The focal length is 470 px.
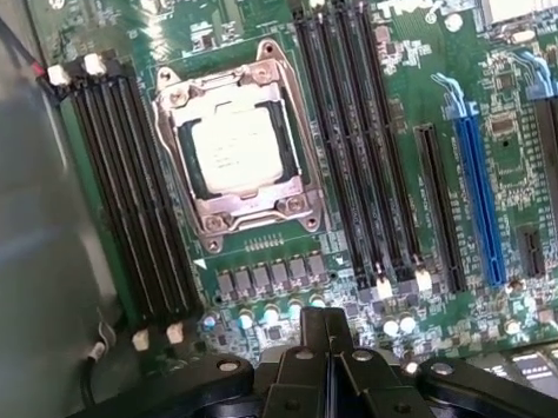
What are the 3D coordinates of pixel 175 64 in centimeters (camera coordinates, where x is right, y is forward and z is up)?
(-5.5, 24.4, 7.7)

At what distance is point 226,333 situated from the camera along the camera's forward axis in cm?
27.2

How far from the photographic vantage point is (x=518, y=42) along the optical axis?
225 millimetres

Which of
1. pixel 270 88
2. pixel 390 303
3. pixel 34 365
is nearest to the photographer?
pixel 34 365

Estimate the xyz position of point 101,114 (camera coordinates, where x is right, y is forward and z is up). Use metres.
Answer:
(-0.095, 0.248, 0.051)

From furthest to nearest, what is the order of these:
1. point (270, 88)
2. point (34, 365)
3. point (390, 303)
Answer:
1. point (390, 303)
2. point (270, 88)
3. point (34, 365)

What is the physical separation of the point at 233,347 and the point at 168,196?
96mm

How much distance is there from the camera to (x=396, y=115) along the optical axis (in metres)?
0.238

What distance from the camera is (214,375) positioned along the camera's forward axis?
3.93 inches

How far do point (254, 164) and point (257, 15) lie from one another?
76mm

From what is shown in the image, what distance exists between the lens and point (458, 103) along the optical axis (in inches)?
8.65

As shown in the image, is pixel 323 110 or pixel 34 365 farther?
pixel 323 110

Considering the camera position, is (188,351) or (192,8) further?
(188,351)

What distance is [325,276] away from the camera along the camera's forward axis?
0.847ft

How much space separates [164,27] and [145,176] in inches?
3.15

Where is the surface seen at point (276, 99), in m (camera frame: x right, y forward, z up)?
(-0.001, 0.236, 0.056)

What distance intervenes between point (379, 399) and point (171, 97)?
7.73 inches

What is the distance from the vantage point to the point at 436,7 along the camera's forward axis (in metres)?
0.226

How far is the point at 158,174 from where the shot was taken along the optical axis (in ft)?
0.829

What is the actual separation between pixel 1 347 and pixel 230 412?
134mm

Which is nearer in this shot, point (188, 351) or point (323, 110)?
point (323, 110)

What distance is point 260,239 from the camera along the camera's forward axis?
10.13 inches
